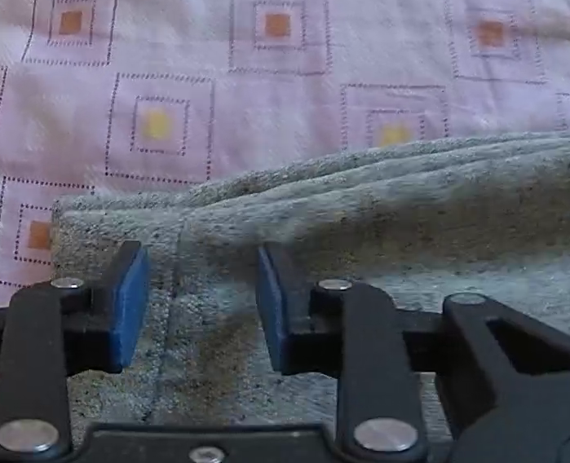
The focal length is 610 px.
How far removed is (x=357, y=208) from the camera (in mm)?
157

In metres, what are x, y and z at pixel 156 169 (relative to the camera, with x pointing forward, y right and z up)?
(0.200, -0.043, 0.020)

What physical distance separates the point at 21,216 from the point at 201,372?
91 millimetres

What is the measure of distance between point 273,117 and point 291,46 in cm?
2.8

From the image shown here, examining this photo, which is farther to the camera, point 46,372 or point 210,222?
point 210,222

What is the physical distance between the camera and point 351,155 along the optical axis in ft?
0.63

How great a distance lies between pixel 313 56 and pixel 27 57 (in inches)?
4.31

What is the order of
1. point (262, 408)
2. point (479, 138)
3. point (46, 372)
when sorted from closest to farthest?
point (46, 372) → point (262, 408) → point (479, 138)

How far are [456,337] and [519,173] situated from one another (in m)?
0.08

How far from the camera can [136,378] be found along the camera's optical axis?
15.9cm

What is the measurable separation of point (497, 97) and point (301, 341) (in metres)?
0.14

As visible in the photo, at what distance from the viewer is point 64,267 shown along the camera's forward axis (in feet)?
0.53

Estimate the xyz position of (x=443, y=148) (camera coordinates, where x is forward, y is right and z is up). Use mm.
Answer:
(192, 52, 25)

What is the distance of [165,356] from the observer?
0.519ft

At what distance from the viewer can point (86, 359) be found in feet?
0.33

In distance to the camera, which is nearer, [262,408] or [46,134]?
[262,408]

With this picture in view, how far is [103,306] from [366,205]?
77mm

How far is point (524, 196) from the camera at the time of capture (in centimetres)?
15.7

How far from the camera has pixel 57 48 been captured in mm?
213

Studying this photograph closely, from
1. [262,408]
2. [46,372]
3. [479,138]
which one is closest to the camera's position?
[46,372]

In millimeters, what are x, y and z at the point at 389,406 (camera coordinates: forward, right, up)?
(72, 13, -22)

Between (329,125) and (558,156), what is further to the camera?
(329,125)

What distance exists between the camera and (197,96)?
20.6 centimetres
